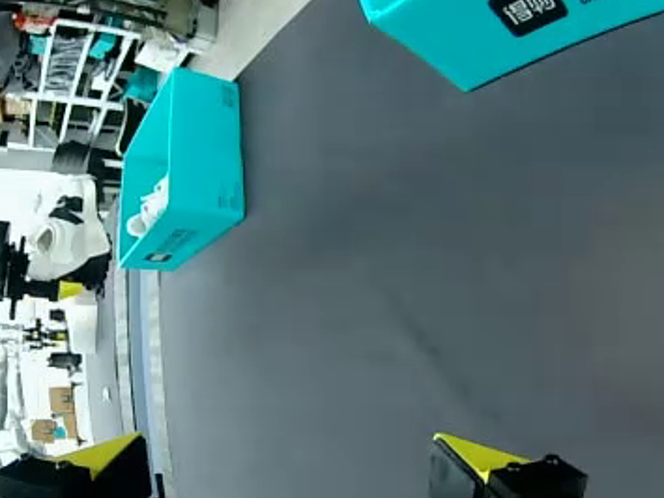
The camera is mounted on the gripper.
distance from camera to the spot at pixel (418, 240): 39 centimeters
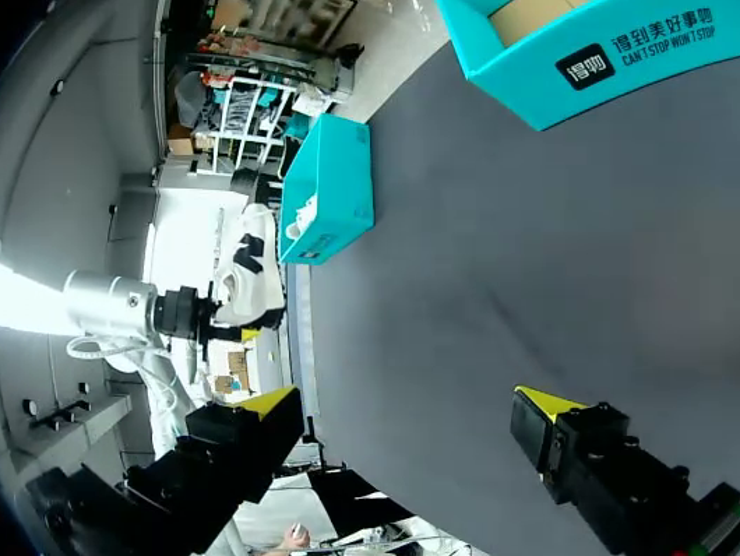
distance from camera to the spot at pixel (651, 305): 18 centimeters
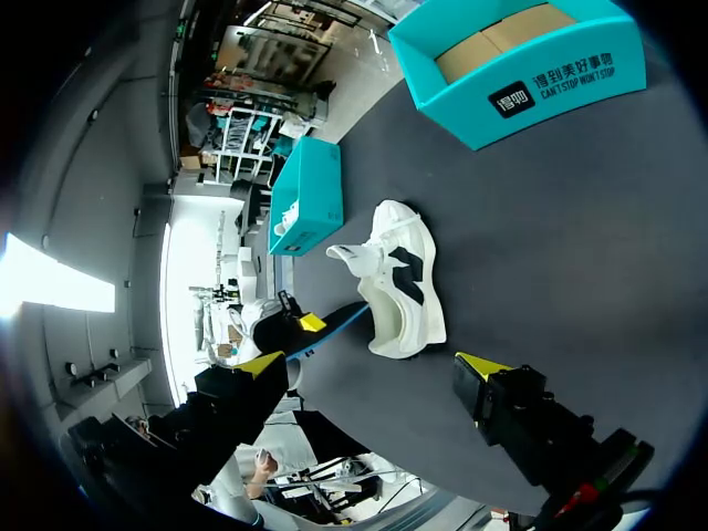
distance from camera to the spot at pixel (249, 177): 426 centimeters
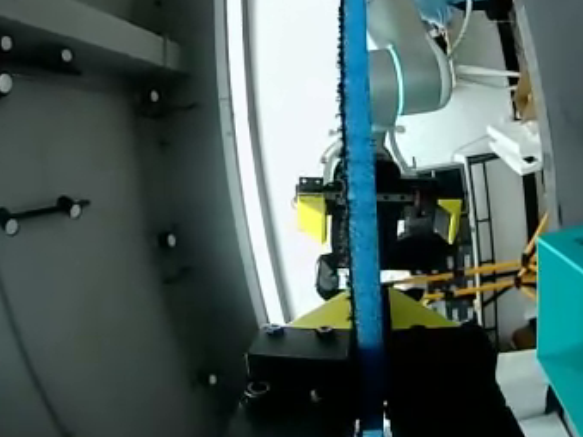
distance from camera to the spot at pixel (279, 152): 335 centimeters
